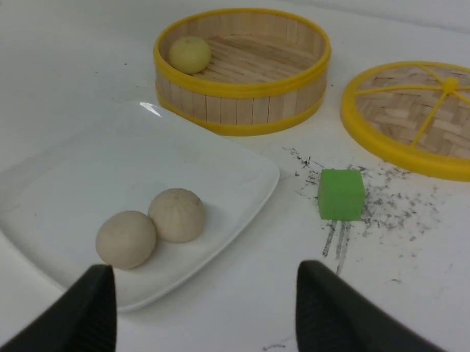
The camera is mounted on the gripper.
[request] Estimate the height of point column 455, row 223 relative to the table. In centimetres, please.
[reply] 0.0
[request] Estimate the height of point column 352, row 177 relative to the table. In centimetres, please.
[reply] 3.3
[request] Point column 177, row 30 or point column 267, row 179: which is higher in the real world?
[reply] point column 177, row 30
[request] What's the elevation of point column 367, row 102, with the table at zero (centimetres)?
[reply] 2.1
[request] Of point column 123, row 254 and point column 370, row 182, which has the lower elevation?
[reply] point column 370, row 182
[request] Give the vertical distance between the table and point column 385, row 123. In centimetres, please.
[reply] 2.1
